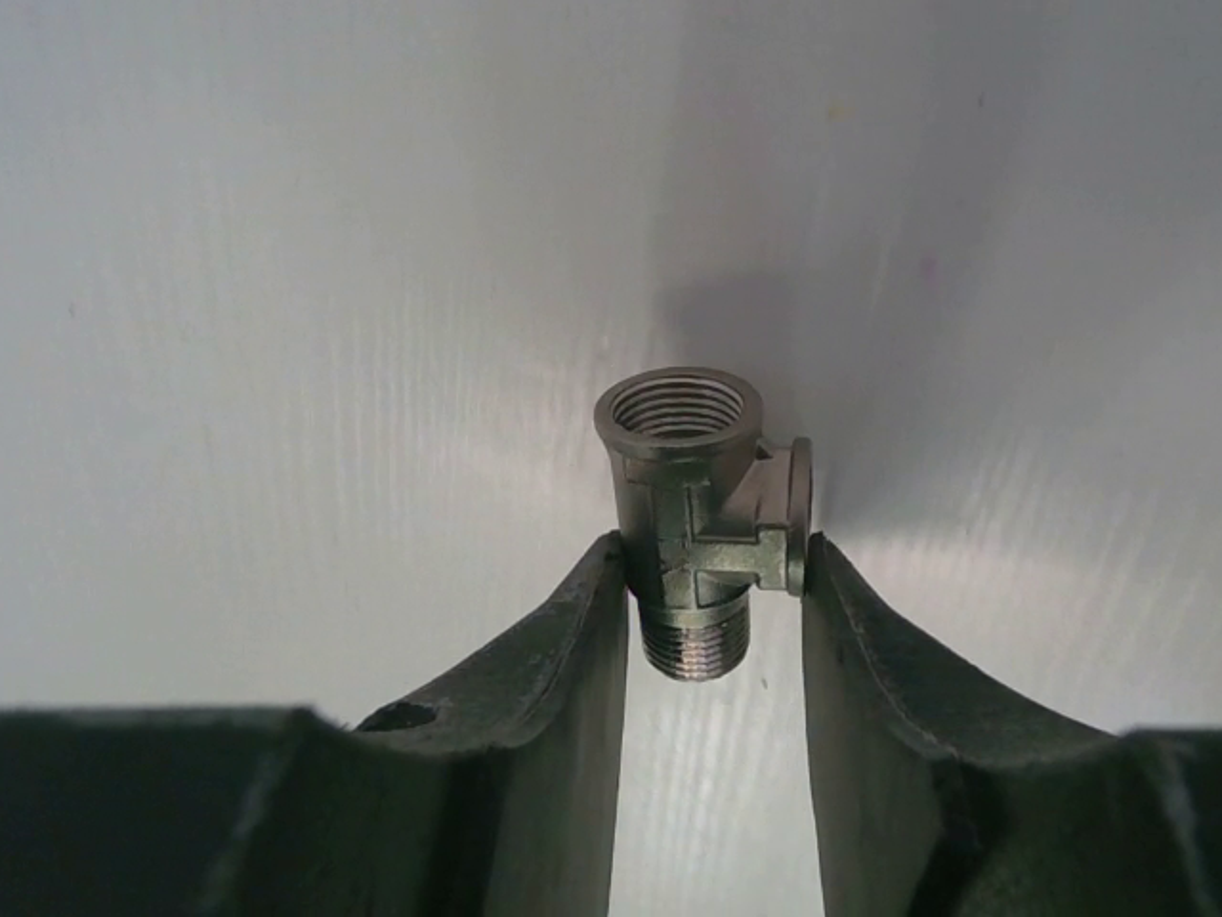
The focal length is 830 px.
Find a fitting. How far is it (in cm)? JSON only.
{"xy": [713, 488], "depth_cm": 12.2}
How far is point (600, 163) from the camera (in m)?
0.13
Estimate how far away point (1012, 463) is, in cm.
14.3
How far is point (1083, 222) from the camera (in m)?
0.12
